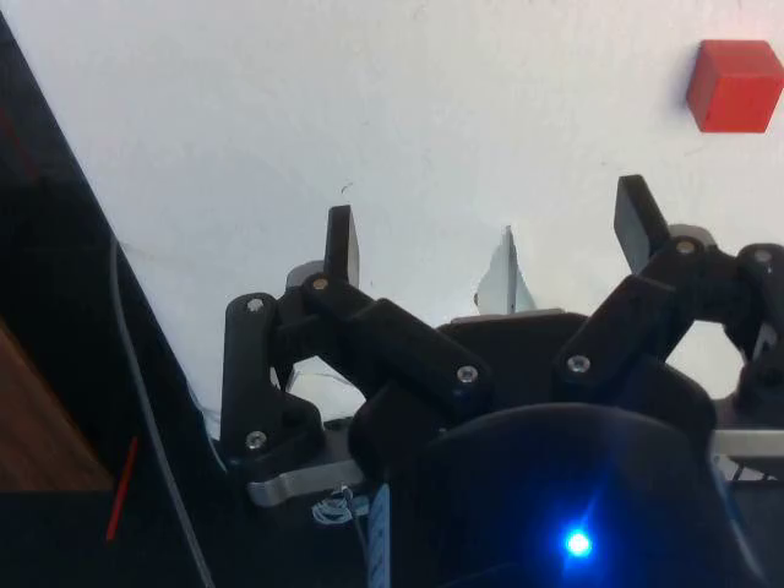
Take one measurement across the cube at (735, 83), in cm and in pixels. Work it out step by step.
Physical size ≈ 6.6 cm
Edge pixels: (735, 41), (735, 131)
Size in the image = 131 - 41 = 90 px
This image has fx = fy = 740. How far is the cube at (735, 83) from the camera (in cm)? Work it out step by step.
Depth = focal length × physical size / size in the image = 740 × 6.6 / 90 = 54.3 cm
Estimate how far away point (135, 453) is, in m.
1.166
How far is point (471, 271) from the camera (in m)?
0.742
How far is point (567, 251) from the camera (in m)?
0.720
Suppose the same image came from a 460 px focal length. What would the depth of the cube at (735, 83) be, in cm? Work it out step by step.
Depth = focal length × physical size / size in the image = 460 × 6.6 / 90 = 33.7 cm
